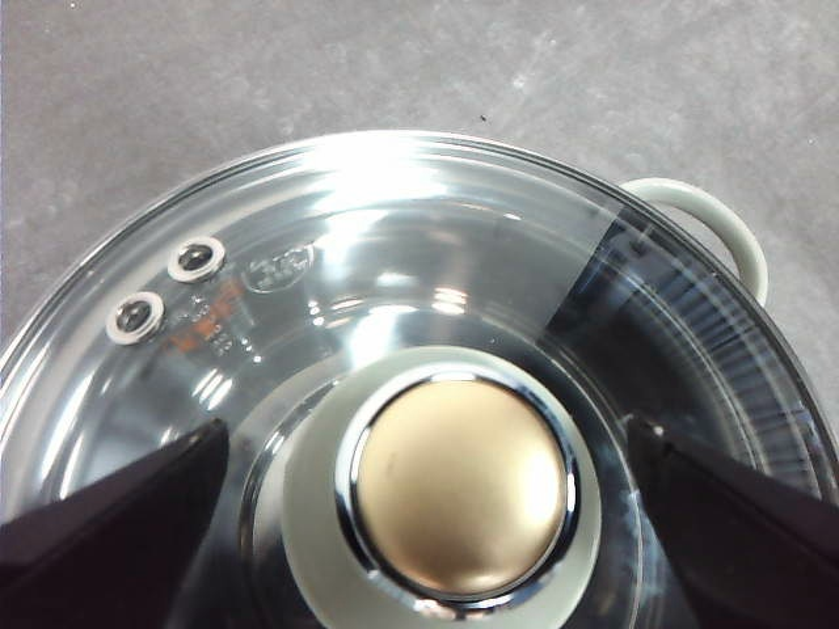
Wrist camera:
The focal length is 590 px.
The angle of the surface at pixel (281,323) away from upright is 43 deg.
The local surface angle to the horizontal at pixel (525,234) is 41 deg.
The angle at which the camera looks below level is 68 deg.
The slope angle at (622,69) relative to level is 0 deg.
